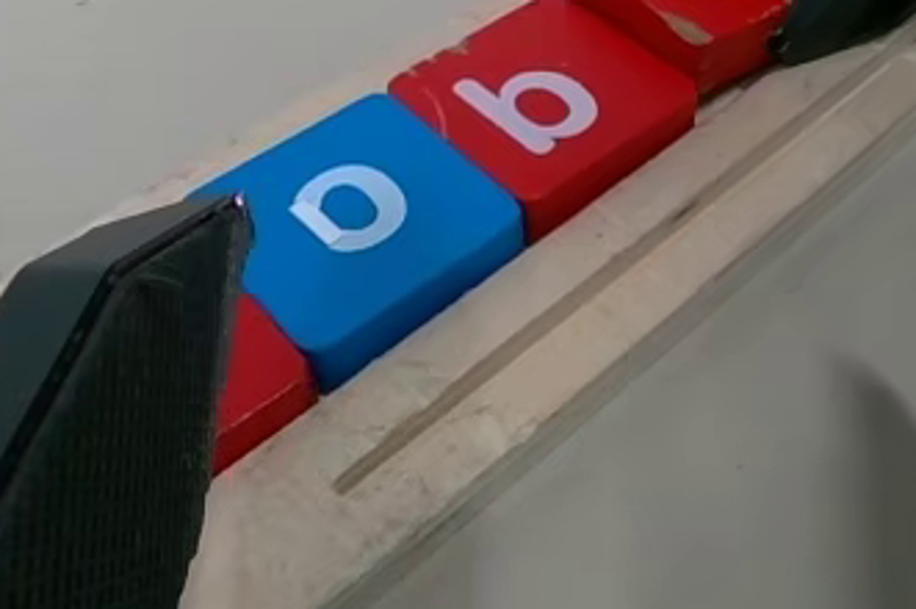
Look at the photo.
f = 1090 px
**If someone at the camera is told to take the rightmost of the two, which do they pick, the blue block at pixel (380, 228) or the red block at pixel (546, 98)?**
the red block

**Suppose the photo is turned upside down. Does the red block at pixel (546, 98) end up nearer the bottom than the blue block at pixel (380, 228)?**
yes

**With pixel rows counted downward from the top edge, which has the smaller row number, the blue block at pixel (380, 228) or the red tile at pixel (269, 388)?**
the blue block

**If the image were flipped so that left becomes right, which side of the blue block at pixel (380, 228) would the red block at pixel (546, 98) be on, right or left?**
left

